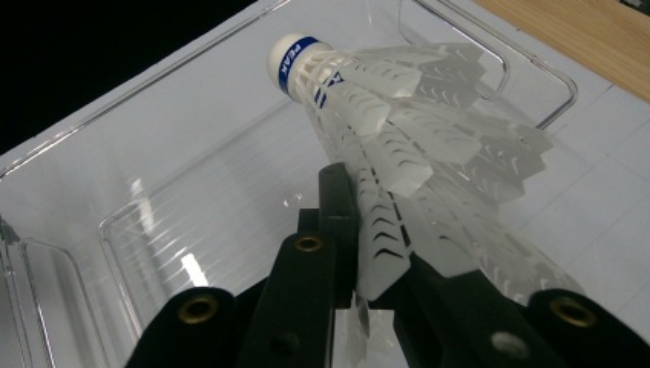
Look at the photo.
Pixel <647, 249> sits 185 mm from the camera.
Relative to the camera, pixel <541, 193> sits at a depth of 207 mm.
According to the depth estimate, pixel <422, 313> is 64 mm from the camera.
